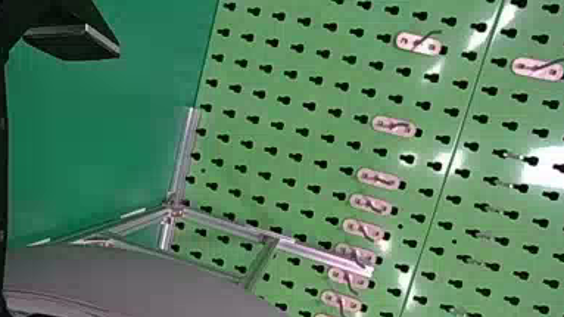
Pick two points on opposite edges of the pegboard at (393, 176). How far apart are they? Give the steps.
Actual size ≈ 61.4 cm
Edges: (189, 176), (522, 176)
Apparent size = 522 - 189 = 333 px
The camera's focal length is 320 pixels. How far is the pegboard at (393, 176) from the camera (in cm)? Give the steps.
Depth = focal length · actual size / apparent size = 320 · 61.4 / 333 = 59.0 cm
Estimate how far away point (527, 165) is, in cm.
54.5
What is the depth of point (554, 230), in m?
0.55
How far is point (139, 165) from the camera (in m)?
0.51
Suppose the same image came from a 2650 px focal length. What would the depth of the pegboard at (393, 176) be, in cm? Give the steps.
Depth = focal length · actual size / apparent size = 2650 · 61.4 / 333 = 488.6 cm
